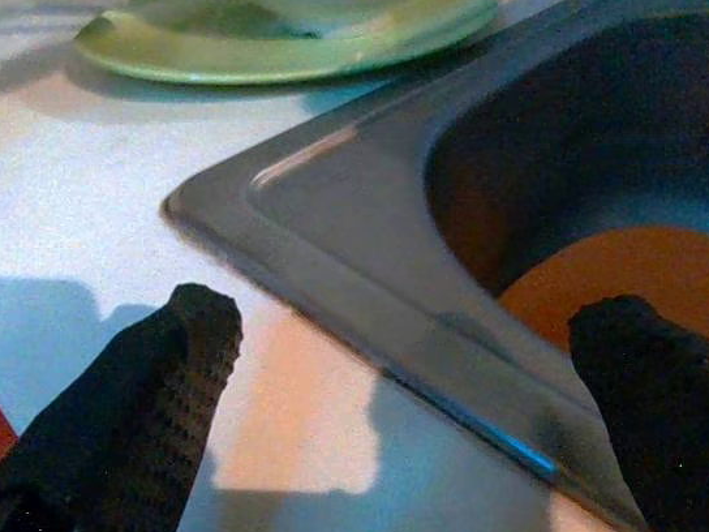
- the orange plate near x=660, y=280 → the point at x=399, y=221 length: 21.4 cm
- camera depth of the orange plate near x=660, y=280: 30.1 cm
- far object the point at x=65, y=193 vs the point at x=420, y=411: the point at x=65, y=193
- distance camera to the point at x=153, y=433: 6.8 cm
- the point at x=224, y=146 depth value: 21.2 cm
